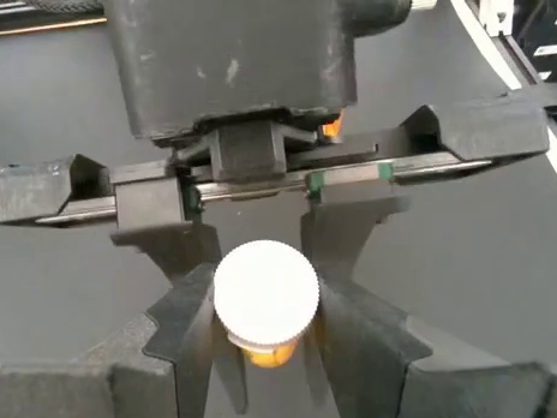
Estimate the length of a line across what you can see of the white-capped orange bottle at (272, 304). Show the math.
Physical size ≈ 2.6 cm
Edge pixels: (215, 270), (308, 326)
Apparent size = √((308 − 215)² + (326 − 270)²) = 109 px
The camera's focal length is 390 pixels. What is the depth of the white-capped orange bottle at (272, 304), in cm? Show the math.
Depth = focal length × physical size / apparent size = 390 × 2.6 / 109 = 9.3 cm
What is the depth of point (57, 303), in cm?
26.3
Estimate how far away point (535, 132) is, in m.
0.110
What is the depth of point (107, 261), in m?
0.276
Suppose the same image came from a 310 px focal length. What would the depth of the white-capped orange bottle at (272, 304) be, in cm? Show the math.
Depth = focal length × physical size / apparent size = 310 × 2.6 / 109 = 7.4 cm
